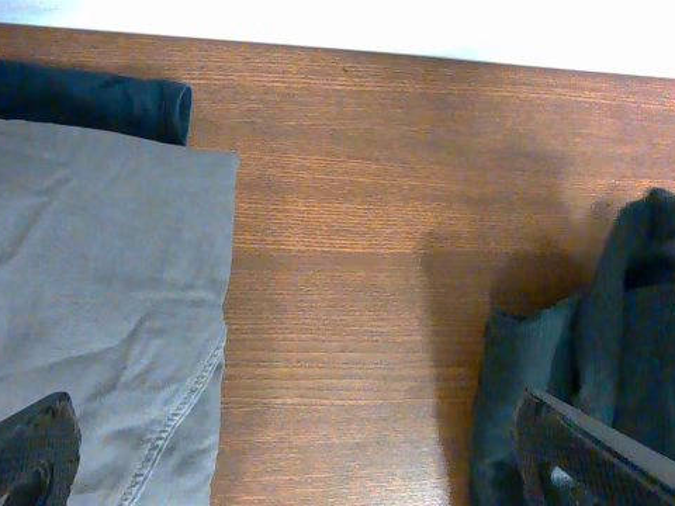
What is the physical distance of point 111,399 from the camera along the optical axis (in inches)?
7.70

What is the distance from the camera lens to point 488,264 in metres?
0.346

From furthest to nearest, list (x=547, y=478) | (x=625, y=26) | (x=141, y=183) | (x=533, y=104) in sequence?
(x=533, y=104) > (x=625, y=26) > (x=141, y=183) > (x=547, y=478)

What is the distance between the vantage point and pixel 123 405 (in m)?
0.197

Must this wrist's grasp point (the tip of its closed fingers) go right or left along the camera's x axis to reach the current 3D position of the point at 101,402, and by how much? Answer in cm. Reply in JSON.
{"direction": "left", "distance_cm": 9.6}

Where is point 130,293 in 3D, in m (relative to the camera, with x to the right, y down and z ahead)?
(-0.097, 0.019, 0.206)

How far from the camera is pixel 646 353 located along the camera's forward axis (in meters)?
0.293

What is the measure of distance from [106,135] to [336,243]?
160 mm

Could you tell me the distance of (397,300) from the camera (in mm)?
326

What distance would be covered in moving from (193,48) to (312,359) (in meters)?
0.229

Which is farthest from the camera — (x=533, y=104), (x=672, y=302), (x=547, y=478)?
(x=533, y=104)

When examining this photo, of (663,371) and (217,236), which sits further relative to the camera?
(663,371)

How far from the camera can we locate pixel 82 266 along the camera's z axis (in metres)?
0.200

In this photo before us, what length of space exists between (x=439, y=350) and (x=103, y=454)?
0.223 m

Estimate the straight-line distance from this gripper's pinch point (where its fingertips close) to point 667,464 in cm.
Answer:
6.2

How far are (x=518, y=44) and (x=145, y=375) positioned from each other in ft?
1.097

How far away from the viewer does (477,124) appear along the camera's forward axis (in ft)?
1.169

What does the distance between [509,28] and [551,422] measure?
0.311 metres

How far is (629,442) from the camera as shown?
7.4cm

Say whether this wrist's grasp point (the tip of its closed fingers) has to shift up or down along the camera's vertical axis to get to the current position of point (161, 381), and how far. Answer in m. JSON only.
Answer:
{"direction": "down", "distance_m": 0.026}

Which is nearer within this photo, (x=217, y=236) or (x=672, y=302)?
(x=217, y=236)

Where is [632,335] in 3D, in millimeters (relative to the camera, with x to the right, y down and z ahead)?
(184, 52, 300)

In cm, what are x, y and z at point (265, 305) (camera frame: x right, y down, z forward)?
(-4.9, 3.5, 30.2)

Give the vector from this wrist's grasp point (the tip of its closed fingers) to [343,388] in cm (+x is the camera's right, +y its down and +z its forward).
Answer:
(1.3, 5.8, 21.5)

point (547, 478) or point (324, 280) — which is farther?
point (324, 280)

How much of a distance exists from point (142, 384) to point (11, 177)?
11.2 cm

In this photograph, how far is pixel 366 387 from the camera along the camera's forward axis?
0.313m
